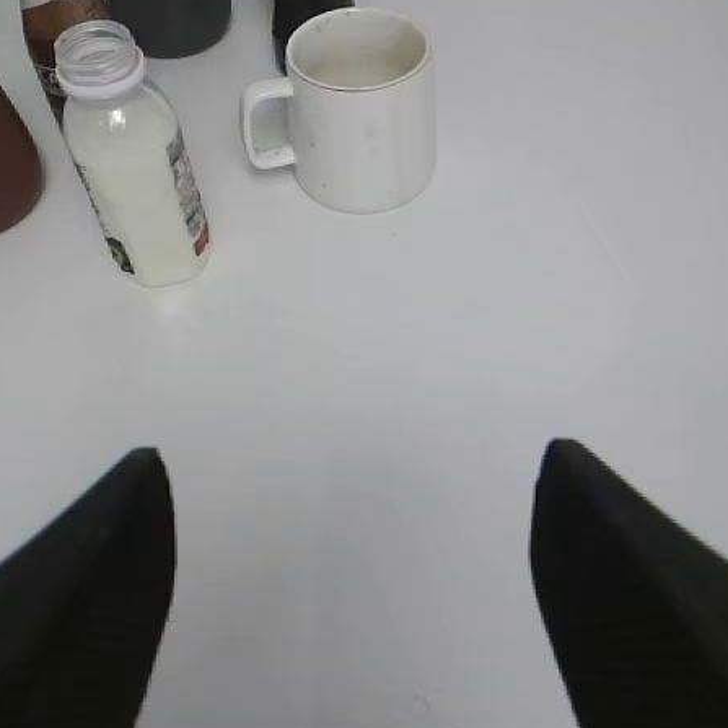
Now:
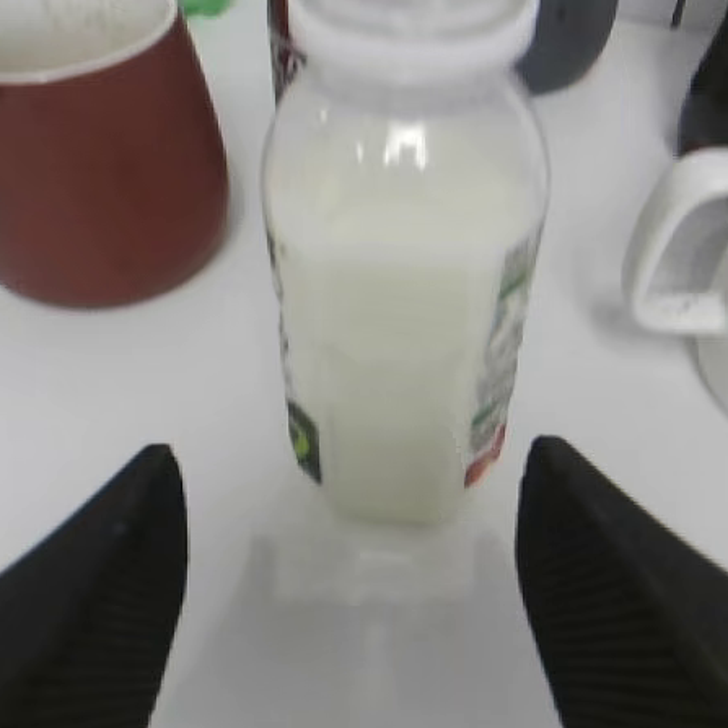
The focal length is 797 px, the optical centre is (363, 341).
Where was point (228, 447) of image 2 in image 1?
[87, 276]
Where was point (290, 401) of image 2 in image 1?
[107, 238]
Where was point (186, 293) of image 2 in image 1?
[35, 215]
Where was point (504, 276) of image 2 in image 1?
[169, 156]
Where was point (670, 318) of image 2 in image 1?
[270, 161]
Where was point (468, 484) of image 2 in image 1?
[198, 253]
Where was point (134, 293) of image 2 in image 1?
[8, 222]
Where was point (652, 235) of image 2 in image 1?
[245, 125]
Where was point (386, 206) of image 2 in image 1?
[116, 141]
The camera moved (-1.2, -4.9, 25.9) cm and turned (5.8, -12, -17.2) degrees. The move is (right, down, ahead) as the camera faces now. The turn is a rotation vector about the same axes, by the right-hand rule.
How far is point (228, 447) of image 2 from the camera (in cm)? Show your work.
Same point in image 1: (87, 276)
Lens distortion: small
With the camera's turn undone = (87, 276) rotated by (-5.8, 12, 17.2) degrees = (280, 307)
Disparity in y = 307 - 447 = -140 px
Pixels from centre = 307 - 341 = -34 px
Depth = (focal length · move down - pixels from centre · move ahead) / disparity = (797 · (-4.9) - (-34) · 25.9) / (-140) = (-3905.3 - (-880.6)) / (-140) = -3024.7 / (-140) = 21.6 cm
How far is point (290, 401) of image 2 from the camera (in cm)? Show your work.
Same point in image 1: (107, 238)
Lens distortion: small
With the camera's turn undone = (107, 238) rotated by (-5.8, 12, 17.2) degrees = (309, 278)
Disparity in y = 278 - 401 = -123 px
Pixels from centre = 278 - 341 = -63 px
Depth = (focal length · move down - pixels from centre · move ahead) / disparity = (797 · (-4.9) - (-63) · 25.9) / (-123) = (-3905.3 - (-1631.7)) / (-123) = -2273.6 / (-123) = 18.5 cm
